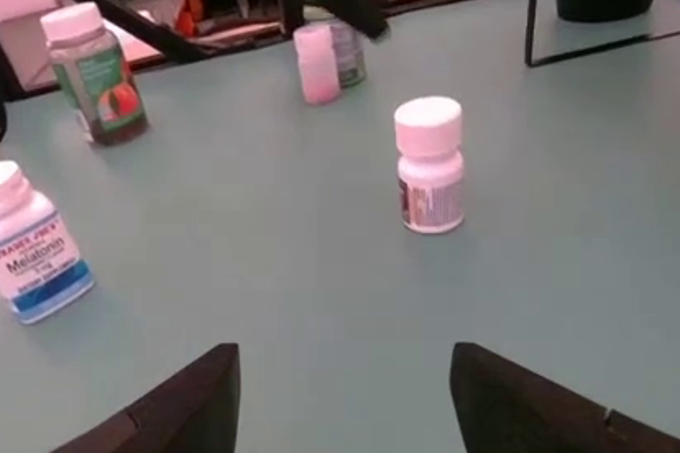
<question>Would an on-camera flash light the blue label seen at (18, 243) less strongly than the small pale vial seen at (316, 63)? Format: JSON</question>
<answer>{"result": "no"}</answer>
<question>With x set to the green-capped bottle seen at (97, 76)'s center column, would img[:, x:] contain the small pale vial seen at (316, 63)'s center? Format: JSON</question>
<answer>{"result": "yes"}</answer>
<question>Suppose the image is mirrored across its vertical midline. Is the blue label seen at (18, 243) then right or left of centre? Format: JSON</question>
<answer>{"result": "right"}</answer>
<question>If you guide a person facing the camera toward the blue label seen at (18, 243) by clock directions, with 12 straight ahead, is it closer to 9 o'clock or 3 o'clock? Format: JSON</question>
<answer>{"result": "3 o'clock"}</answer>
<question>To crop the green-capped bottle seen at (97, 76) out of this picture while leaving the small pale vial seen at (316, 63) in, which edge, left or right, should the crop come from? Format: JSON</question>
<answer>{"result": "left"}</answer>
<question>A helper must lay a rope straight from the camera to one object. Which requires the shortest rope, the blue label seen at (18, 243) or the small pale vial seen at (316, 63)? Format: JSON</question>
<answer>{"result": "the blue label"}</answer>
